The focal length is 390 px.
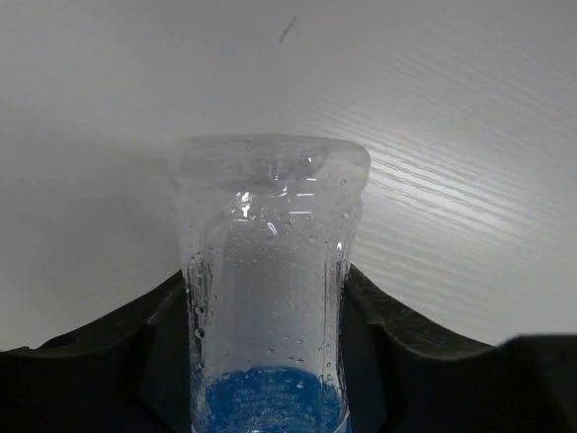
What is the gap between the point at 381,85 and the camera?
17.8 cm

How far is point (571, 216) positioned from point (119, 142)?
0.218 metres

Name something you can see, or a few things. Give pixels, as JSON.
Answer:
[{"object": "clear blue-labelled bottle", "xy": [265, 220]}]

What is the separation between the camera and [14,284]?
0.578ft

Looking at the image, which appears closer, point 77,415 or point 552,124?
point 77,415

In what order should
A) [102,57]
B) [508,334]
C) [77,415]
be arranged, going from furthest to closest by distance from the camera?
1. [508,334]
2. [102,57]
3. [77,415]

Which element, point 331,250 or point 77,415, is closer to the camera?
point 77,415

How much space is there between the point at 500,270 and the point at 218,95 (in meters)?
0.158

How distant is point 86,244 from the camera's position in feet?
0.579

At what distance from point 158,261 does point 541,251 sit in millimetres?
186

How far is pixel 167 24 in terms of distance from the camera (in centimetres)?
17.1

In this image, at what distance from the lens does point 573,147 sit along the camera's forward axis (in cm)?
18.5

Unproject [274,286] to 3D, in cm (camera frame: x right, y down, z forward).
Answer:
(-0.7, 3.3, 18.1)

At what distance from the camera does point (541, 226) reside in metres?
0.188

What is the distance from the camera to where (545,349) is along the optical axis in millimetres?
33

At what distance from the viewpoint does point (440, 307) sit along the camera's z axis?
188mm

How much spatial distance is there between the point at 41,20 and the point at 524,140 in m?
0.226

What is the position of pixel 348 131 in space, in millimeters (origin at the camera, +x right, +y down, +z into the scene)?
(27, -39, 179)
